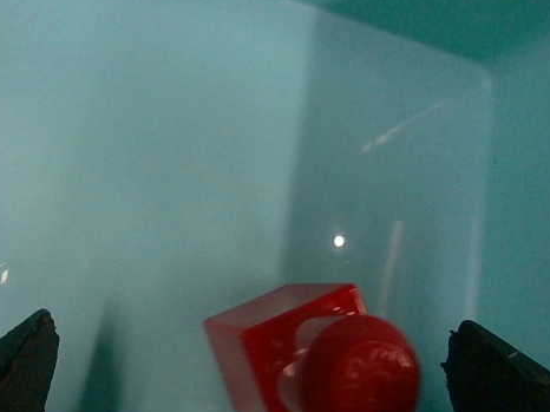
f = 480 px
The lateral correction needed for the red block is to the right.
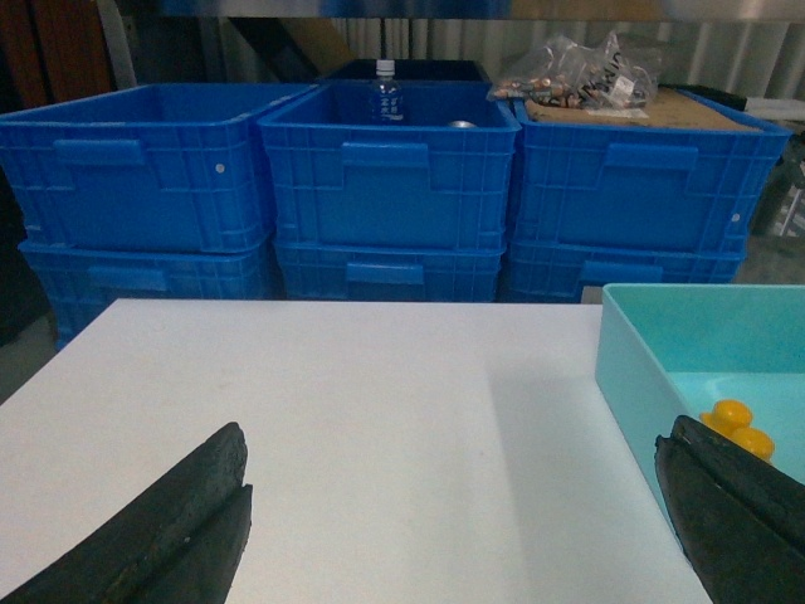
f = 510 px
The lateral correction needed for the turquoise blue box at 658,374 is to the right.
